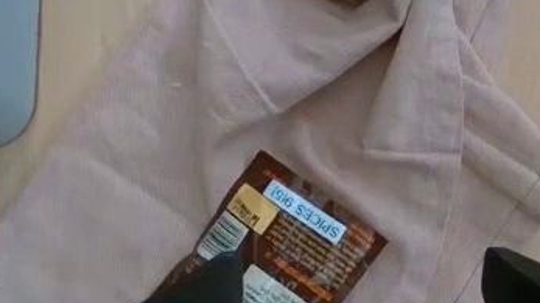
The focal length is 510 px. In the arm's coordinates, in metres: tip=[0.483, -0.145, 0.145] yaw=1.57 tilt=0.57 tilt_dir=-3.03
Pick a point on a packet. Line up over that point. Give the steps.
Packet: at (307, 246)
Spot straight below the gripper: (354, 287)
Offset right in the image ~ -0.022 m
Offset up in the image ~ 0.019 m
Image right, in the arm's axes = (cos(yaw), sin(yaw)) = (cos(1.57), sin(1.57)) = (0.001, 1.000)
Image up, in the arm's axes = (-sin(yaw), cos(yaw)) = (-1.000, 0.001)
Move = offset right * image right + offset up * image up = -0.022 * (0.001, 1.000) + 0.019 * (-1.000, 0.001) = (-0.019, -0.022) m
New position = tip + move = (0.483, -0.145) + (-0.019, -0.022) = (0.464, -0.167) m
Distance to move = sqrt((-0.019)**2 + (-0.022)**2) = 0.029 m
Already lined up (within 0.02 m)? 0.029 >= 0.02, so no
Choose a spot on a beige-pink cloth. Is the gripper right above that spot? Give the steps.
Beige-pink cloth: at (310, 53)
Spot straight below the gripper: (354, 287)
Offset right in the image ~ -0.020 m
Offset up in the image ~ 0.111 m
Image right, in the arm's axes = (cos(yaw), sin(yaw)) = (cos(1.57), sin(1.57)) = (0.001, 1.000)
Image up, in the arm's axes = (-sin(yaw), cos(yaw)) = (-1.000, 0.001)
Move = offset right * image right + offset up * image up = -0.020 * (0.001, 1.000) + 0.111 * (-1.000, 0.001) = (-0.111, -0.020) m
New position = tip + move = (0.483, -0.145) + (-0.111, -0.020) = (0.372, -0.165) m
Distance to move = sqrt((-0.111)**2 + (-0.020)**2) = 0.113 m
Lined up (within 0.02 m)? 0.113 >= 0.02, so no
